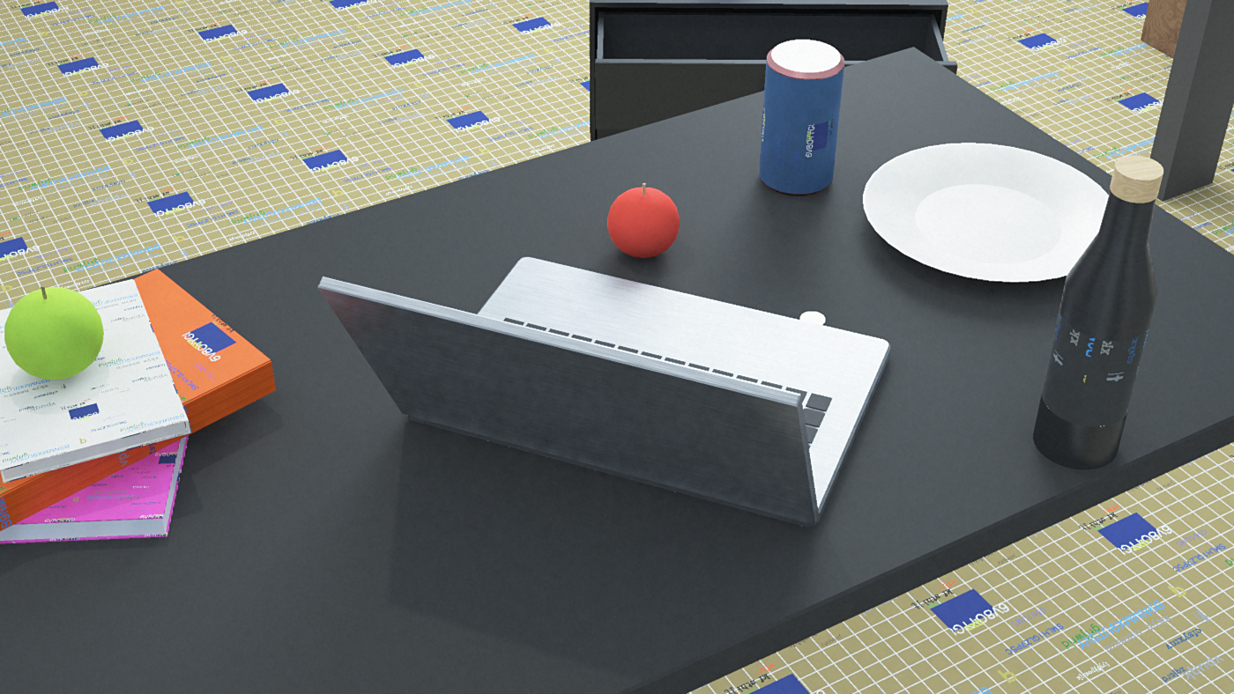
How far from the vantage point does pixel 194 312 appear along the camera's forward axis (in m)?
1.23

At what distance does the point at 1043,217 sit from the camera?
1410mm

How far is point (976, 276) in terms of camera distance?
1315 mm

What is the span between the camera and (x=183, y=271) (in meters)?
1.35

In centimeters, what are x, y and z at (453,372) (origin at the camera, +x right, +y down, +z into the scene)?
(-10.8, 1.7, 108.2)

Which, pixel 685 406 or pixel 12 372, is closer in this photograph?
pixel 685 406

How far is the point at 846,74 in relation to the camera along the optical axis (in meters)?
1.62

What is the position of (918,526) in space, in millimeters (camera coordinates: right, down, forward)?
(205, 122, 1116)

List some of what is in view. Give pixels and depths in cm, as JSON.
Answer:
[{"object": "laptop", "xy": [626, 391], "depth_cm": 100.7}, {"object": "coin", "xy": [813, 318], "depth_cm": 129.8}]

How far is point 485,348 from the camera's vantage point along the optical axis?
102.3cm

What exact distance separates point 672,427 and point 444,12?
2905 millimetres

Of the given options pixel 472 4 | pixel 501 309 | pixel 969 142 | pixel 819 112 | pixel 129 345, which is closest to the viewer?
pixel 129 345

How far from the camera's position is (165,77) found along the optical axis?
3.54 meters

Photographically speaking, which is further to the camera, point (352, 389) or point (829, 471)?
point (352, 389)

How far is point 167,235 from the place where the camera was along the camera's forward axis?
305.7 cm

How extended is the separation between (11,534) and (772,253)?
635 mm

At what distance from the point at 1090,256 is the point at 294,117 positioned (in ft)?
8.38

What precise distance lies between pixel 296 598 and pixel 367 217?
447 millimetres
